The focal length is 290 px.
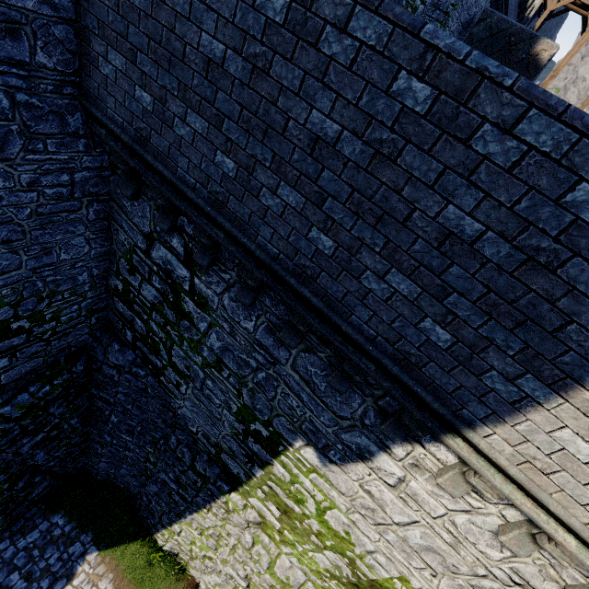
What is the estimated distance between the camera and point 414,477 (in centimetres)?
455

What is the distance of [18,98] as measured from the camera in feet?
13.0

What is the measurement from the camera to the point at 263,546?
8.61 m

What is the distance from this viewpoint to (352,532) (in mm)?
6078

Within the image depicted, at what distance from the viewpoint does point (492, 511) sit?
4.02 m

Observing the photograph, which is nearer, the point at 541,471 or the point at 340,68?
the point at 340,68

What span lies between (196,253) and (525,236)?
4.37m

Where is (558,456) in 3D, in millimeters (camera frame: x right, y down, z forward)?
(2488, 1533, 2779)

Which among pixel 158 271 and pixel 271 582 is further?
pixel 271 582

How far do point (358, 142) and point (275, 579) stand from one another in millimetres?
11344

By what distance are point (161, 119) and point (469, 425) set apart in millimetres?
5149

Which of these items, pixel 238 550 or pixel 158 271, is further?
pixel 238 550

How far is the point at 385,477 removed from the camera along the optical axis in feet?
16.1

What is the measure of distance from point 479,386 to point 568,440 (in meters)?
0.81

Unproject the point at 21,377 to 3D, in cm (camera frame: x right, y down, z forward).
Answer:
(-696, 212, 751)

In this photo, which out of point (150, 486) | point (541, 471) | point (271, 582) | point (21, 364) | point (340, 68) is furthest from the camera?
point (150, 486)

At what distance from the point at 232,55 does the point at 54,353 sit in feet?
28.1

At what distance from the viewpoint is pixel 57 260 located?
6.06 metres

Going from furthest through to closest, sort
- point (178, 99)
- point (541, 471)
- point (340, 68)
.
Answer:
point (178, 99), point (541, 471), point (340, 68)

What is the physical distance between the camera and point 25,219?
505cm

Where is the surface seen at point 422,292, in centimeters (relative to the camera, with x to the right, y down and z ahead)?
(124, -2, 285)

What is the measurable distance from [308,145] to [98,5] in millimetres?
3345

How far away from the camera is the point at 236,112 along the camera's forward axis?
10.4 ft
